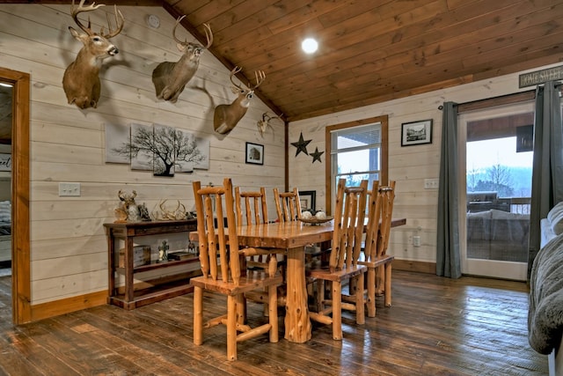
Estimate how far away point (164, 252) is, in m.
3.60
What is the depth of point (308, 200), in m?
5.38
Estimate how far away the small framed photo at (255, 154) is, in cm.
498.8
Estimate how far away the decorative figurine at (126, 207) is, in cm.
327.9
